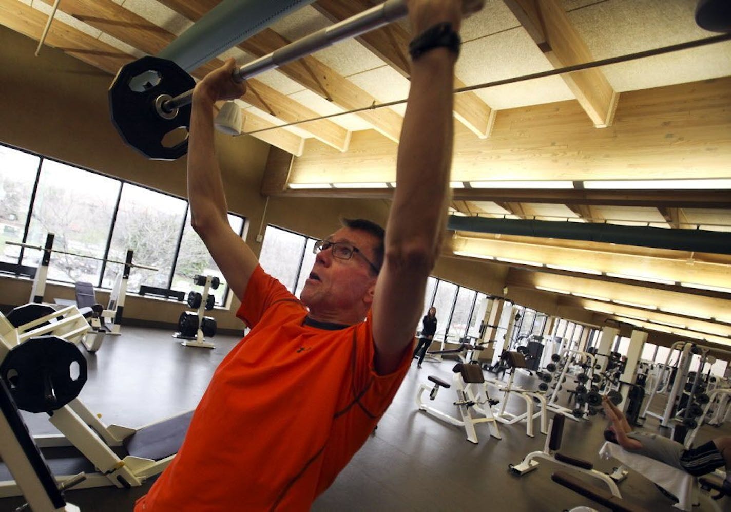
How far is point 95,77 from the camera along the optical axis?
517 cm

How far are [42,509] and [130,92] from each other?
1632 millimetres

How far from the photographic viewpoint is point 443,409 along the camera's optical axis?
5422 millimetres

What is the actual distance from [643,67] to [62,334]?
4.49 m

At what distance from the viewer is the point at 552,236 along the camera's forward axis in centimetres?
513

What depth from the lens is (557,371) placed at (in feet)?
24.4

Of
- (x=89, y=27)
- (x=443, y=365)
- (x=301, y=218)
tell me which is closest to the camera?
(x=89, y=27)

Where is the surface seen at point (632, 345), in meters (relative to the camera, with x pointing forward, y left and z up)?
(6.96, -4.52, -1.52)

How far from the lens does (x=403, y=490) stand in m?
2.89

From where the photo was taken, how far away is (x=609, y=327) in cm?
761

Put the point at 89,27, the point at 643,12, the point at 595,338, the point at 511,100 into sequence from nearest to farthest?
the point at 643,12 → the point at 511,100 → the point at 89,27 → the point at 595,338

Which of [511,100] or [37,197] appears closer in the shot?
[511,100]

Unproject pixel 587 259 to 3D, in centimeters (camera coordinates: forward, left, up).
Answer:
(702, -379, -5)

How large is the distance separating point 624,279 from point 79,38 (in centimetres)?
837

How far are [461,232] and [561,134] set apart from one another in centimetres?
501

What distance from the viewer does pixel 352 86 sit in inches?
151

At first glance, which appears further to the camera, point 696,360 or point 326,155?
point 696,360

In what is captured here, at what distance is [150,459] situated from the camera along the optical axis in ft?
7.68

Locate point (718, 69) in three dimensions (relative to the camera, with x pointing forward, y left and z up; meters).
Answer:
(2.52, -2.17, 1.15)

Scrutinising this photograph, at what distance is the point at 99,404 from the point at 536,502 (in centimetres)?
346

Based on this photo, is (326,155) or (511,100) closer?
(511,100)

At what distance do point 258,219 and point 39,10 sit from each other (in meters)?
3.66

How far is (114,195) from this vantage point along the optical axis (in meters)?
5.55
